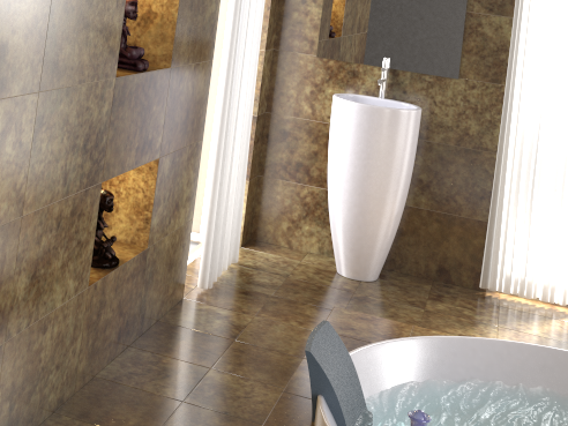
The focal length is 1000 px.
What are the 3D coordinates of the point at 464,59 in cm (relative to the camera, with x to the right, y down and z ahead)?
(97, -80, 548)

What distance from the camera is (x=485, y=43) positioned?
5.44 metres

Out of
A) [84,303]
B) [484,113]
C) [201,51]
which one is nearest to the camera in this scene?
[84,303]

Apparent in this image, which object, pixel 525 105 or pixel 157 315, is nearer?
pixel 157 315

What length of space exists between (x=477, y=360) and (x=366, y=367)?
0.55 metres

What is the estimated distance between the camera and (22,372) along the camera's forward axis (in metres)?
3.19

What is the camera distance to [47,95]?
2924 mm

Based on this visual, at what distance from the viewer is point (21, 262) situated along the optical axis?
301 centimetres

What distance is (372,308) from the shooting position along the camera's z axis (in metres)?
5.11

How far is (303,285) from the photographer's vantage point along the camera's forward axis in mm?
5270

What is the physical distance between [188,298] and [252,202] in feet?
3.76

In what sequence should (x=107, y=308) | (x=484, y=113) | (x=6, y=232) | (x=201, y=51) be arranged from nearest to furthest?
(x=6, y=232) < (x=107, y=308) < (x=201, y=51) < (x=484, y=113)

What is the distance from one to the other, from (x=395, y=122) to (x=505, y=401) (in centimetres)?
160

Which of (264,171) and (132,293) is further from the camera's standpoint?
(264,171)

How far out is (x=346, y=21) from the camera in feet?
18.3

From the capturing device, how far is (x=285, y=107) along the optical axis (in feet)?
18.8

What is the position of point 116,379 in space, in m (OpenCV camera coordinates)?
(-0.60, 0.57, 3.84)

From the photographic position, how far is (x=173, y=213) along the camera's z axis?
440 cm

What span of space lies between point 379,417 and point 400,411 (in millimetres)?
98

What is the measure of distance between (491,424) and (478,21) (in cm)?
233

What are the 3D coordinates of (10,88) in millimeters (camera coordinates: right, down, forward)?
(-735, -314, 2685)

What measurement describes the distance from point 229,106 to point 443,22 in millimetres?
1424

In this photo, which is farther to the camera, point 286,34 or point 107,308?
point 286,34
